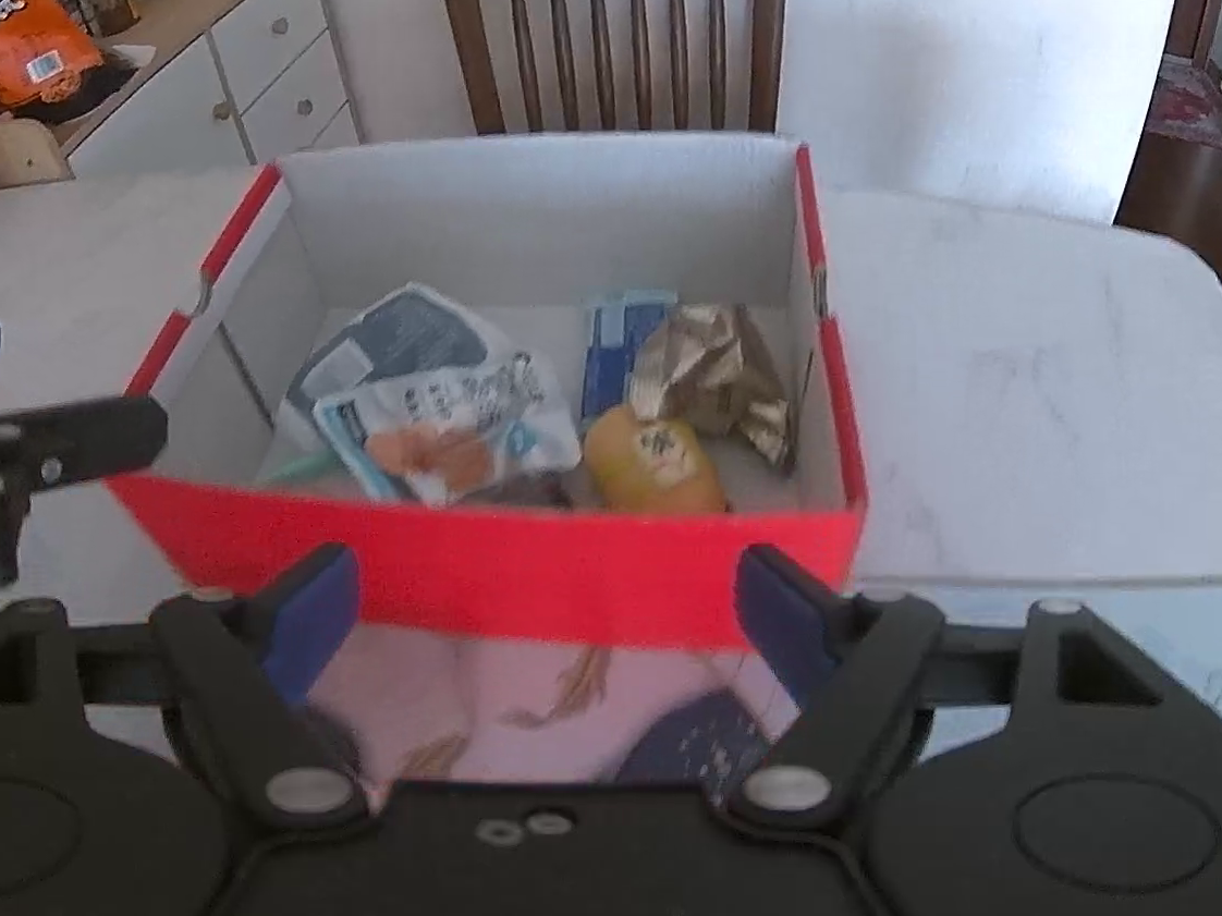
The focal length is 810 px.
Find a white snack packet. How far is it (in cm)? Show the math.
Position in the image: (451, 430)
Endpoints: (345, 461), (563, 397)
Apparent size = sqrt((563 - 345)**2 + (461 - 397)**2) = 227 px
True size ~ 10.5 cm
Depth = focal length * true size / apparent size = 810 * 10.5 / 227 = 37.5 cm
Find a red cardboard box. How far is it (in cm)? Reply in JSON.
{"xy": [527, 566], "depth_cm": 26.7}
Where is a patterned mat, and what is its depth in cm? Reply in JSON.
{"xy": [571, 713], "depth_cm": 30.1}
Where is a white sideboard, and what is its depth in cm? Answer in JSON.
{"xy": [244, 71], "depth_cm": 96.7}
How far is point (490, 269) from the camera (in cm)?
44.7
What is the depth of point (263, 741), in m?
0.062
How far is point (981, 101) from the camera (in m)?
1.046
